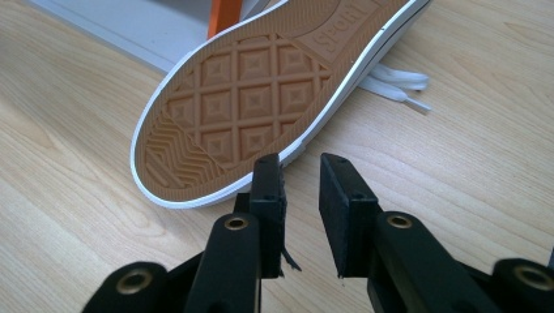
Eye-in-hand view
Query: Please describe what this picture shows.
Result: A shoe with a brown sole and white edging lies with its underside visible on a light wood-grain surface, in front of the black jaws of a gripper.
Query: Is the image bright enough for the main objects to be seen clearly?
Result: Yes, it is adequately lit.
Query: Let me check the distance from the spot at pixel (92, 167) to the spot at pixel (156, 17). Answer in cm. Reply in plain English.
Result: The vector from the spot at pixel (92, 167) to the spot at pixel (156, 17) has a length of 14.0 centimeters.
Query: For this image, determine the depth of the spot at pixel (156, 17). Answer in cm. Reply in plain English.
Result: In camera coordinates, the spot at pixel (156, 17) has a depth of 24.9 centimeters.
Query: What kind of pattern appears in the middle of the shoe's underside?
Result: A grid of nested squares or diamonds.
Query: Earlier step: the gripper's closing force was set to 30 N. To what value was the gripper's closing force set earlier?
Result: 30 N
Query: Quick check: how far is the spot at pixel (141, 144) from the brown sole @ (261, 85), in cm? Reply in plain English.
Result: The brown sole @ (261, 85) lies at a distance from the spot at pixel (141, 144) of about 8.5 centimeters.
